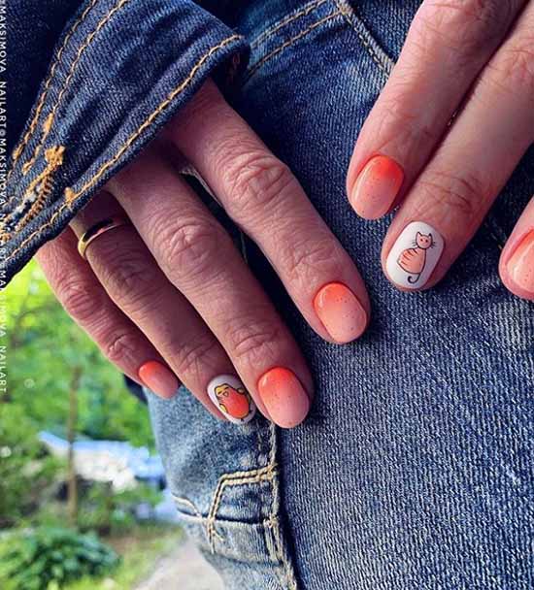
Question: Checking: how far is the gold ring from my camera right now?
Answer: The z-distance from the camera to the gold ring is 28.6 centimeters.

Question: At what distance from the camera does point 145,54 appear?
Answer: From the look of it, point 145,54 is 26.9 centimeters from the camera.

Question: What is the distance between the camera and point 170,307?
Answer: The camera sees point 170,307 at a depth of 28.5 centimeters.

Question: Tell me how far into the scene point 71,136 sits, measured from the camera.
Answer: In this image, the depth of point 71,136 is roughly 27.2 centimeters.

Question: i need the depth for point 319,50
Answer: Relative to the camera, point 319,50 sits at a depth of 27.1 centimeters.

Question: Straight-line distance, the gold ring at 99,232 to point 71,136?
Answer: The gold ring at 99,232 and point 71,136 sit about 2.9 centimeters from each other.

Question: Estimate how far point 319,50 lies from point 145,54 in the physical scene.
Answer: From point 145,54 to point 319,50 it is 4.7 centimeters.

